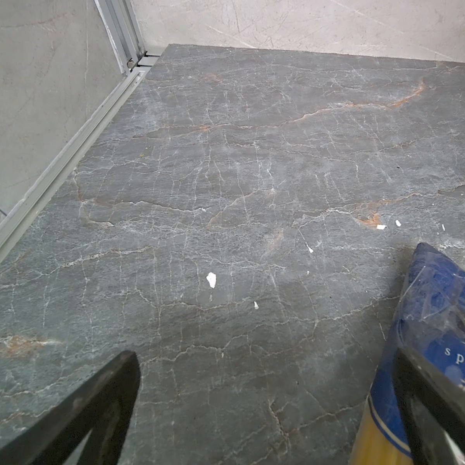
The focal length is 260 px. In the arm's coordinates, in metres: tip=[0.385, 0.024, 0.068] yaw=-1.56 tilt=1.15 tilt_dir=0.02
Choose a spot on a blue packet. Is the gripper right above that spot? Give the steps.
Blue packet: at (458, 313)
Where the gripper would land: (265, 395)
Error right in the image ~ 0.097 m
Error up in the image ~ 0.028 m
Image right, in the arm's axes = (cos(yaw), sin(yaw)) = (cos(-1.56), sin(-1.56)) = (0.011, -1.000)
Image up, in the arm's axes = (-sin(yaw), cos(yaw)) = (1.000, 0.011)
Move = error right * image right + error up * image up = 0.097 * (0.011, -1.000) + 0.028 * (1.000, 0.011) = (0.029, -0.097) m
Goal = tip + move = (0.385, 0.024) + (0.029, -0.097) = (0.414, -0.073) m
Distance to move = sqrt(0.029**2 + (-0.097)**2) = 0.101 m
Lined up (within 0.02 m)? 0.101 >= 0.02, so no
